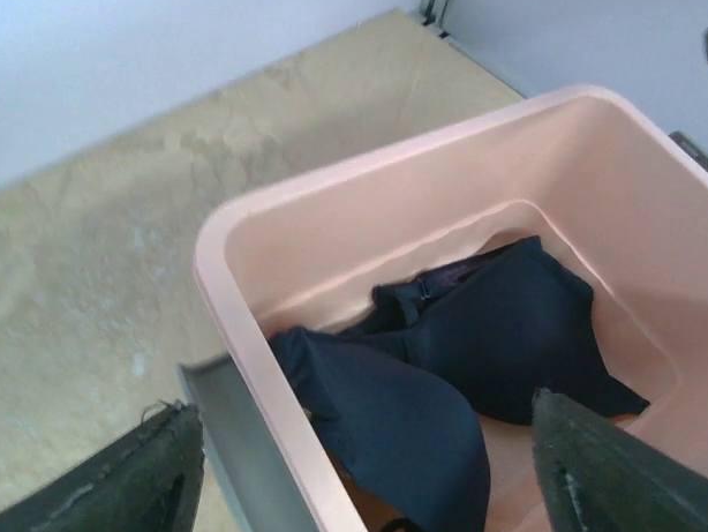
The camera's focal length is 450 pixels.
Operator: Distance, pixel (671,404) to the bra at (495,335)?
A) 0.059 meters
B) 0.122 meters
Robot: B
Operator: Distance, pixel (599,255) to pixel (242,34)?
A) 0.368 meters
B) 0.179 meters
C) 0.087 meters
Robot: A
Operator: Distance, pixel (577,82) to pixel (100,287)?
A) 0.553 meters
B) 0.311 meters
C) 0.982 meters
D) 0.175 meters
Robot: A
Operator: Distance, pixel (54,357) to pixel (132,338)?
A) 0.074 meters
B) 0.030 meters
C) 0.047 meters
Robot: C
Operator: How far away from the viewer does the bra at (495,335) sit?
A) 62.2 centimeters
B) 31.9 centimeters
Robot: B
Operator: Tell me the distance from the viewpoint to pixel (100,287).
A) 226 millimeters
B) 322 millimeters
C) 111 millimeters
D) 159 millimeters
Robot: B
